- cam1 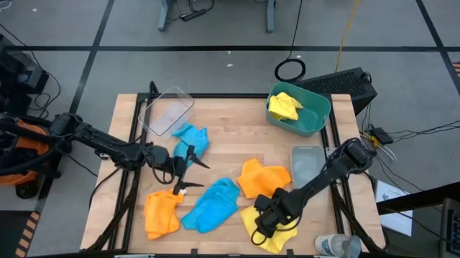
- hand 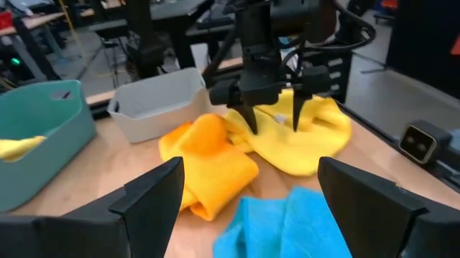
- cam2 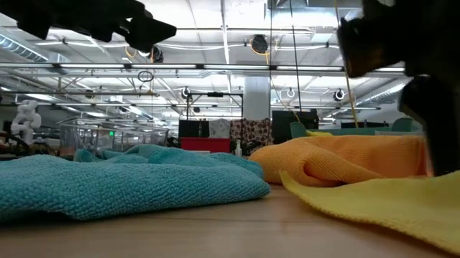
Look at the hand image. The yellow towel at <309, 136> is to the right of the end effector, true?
Yes
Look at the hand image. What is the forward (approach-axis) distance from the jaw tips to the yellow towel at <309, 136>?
About 282 millimetres
